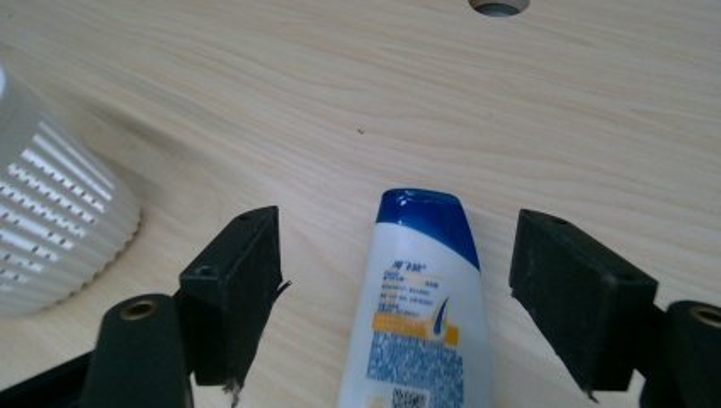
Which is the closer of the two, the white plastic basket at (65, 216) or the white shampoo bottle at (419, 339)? white shampoo bottle
